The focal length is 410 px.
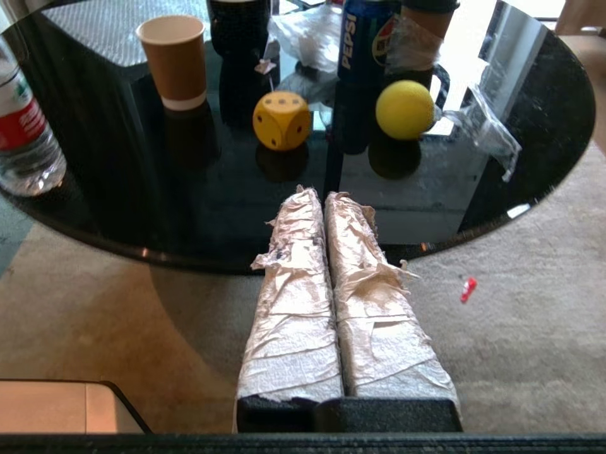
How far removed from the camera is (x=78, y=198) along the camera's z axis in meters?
0.410

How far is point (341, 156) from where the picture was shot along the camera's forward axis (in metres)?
0.470

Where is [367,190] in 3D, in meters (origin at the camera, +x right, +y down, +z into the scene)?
(0.067, -0.039, 0.433)

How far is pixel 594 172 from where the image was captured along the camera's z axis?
3.777 ft

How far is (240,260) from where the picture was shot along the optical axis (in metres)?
0.365

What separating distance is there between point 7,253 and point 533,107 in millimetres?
1064

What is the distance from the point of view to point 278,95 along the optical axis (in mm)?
458

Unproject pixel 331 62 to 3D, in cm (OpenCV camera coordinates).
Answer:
(4.0, -24.0, 59.4)

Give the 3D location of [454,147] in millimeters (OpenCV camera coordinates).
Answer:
(178, -94, 487)

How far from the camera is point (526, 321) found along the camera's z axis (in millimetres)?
828

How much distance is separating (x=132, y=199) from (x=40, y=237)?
2.239ft

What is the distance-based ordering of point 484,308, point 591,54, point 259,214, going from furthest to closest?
point 591,54
point 484,308
point 259,214

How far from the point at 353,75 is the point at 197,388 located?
22.76 inches

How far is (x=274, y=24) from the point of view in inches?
23.02

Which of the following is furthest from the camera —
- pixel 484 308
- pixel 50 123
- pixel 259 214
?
pixel 484 308

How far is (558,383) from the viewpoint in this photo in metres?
0.745

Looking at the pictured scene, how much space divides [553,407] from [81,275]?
954 millimetres

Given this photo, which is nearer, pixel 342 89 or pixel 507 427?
pixel 342 89

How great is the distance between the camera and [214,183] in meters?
0.433

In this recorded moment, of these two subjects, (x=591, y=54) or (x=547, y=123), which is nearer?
(x=547, y=123)

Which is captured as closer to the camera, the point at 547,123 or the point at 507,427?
the point at 547,123

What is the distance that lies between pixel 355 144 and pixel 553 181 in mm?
222

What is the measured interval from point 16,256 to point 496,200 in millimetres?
973
